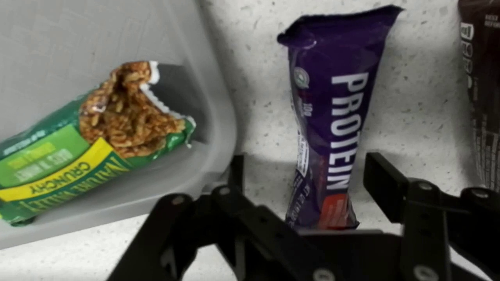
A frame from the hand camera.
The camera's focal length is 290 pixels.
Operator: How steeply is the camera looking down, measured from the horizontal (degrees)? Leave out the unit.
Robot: 55
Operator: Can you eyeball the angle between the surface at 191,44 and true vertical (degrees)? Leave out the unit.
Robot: 88
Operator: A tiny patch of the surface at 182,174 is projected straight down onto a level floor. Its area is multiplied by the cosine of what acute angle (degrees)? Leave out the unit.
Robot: 40
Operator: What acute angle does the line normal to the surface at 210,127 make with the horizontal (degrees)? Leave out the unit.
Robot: 41
